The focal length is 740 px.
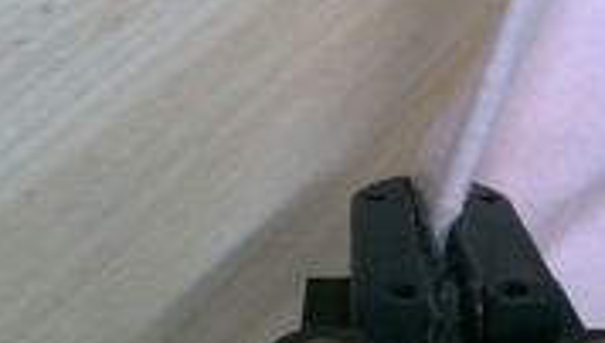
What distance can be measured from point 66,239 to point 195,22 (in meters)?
0.04

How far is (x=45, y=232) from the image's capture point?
10.4 cm

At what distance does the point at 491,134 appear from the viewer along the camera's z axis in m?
0.11

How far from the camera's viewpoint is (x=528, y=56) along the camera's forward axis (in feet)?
0.39

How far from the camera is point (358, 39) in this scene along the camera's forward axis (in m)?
0.12

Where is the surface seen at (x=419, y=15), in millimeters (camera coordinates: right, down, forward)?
(21, -27, 130)

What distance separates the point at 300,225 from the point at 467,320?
0.128 feet

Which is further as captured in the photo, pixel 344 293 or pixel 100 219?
pixel 100 219

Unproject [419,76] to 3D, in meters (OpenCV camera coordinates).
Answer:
(0.020, -0.016, 0.125)

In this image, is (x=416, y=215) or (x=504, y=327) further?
(x=416, y=215)

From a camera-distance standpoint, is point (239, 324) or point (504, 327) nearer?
point (504, 327)

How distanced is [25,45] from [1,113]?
0.01m

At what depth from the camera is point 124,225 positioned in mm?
107

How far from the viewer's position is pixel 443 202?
95mm

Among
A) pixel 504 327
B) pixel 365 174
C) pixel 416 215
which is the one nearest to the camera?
pixel 504 327

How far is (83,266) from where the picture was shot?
0.340 feet

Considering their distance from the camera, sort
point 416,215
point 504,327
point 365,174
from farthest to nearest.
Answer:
1. point 365,174
2. point 416,215
3. point 504,327

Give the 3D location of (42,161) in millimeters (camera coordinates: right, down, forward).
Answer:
(-36, -1, 107)

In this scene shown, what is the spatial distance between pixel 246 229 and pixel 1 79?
41 millimetres

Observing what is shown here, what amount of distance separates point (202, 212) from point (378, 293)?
4.1cm

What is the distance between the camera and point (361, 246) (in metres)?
0.09

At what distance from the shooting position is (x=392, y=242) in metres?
0.09

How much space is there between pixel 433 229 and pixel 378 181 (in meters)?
0.02
